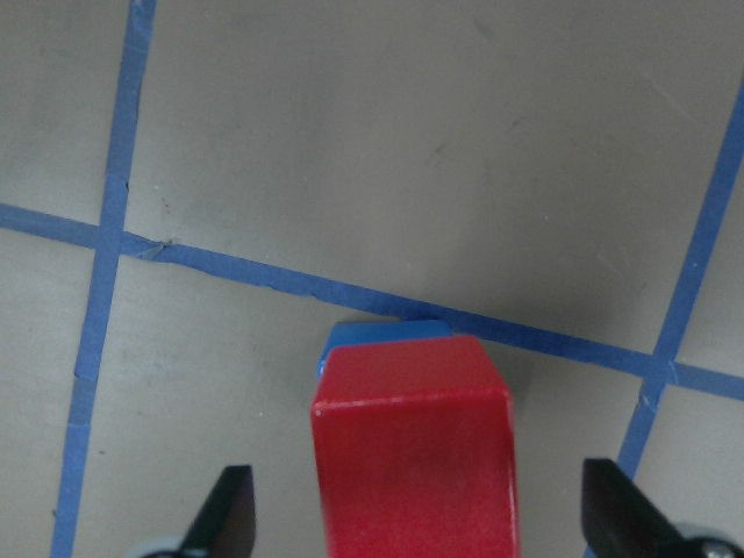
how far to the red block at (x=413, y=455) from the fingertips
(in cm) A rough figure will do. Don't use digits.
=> Three centimetres.
